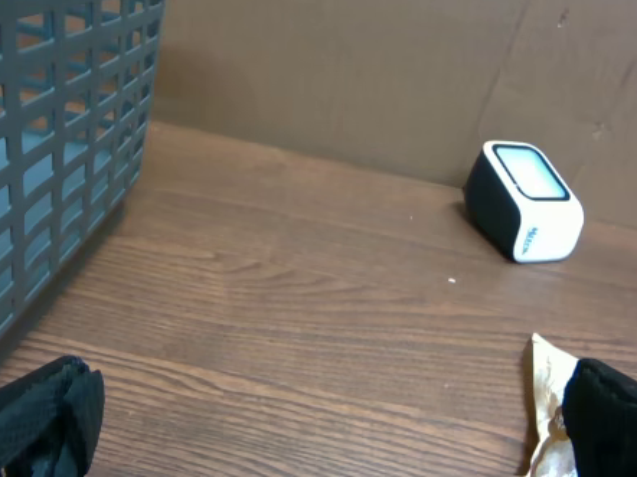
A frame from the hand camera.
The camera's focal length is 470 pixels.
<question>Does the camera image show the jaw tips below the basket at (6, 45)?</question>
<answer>yes</answer>
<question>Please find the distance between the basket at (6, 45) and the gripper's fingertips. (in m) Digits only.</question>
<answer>0.175</answer>
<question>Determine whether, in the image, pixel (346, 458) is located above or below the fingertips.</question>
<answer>below</answer>
